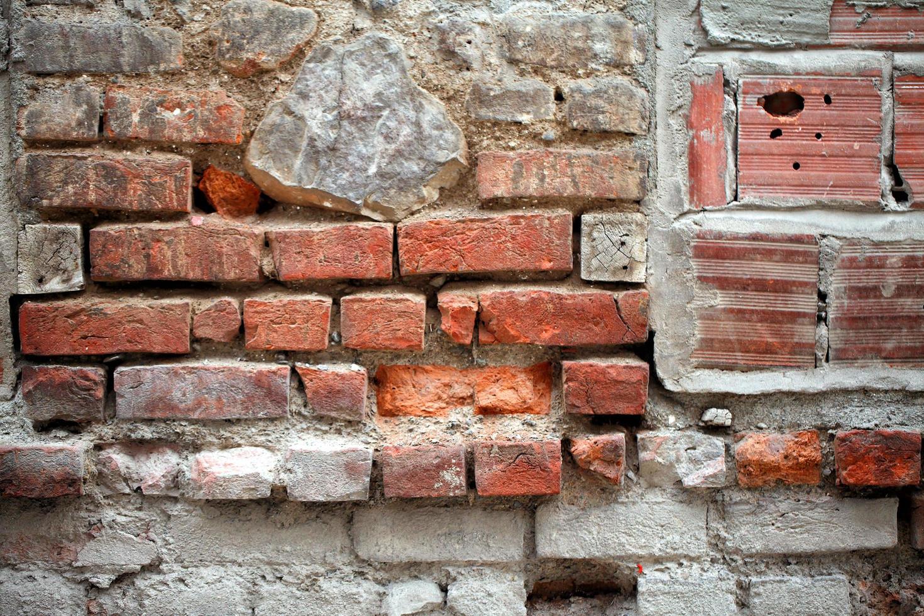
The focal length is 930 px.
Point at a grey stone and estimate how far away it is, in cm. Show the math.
Position in the image: (357, 136)
Endpoints: (255, 134), (464, 137)
Span in the image = √((464 − 255)² + (137 − 134)²) = 209 px
Real span ≈ 29.0 cm
Distance = focal length × real span ÷ span in the image = 930 × 29.0 ÷ 209 = 129.0 cm
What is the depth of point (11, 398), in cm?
131.1
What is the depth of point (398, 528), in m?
1.306
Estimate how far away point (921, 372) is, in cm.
133.2
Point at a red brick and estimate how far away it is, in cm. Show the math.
Position in the image: (176, 251)
Endpoints: (90, 251), (258, 253)
Span in the image = √((258 − 90)² + (253 − 251)²) = 168 px
Real span ≈ 23.1 cm
Distance = focal length × real span ÷ span in the image = 930 × 23.1 ÷ 168 = 127.9 cm
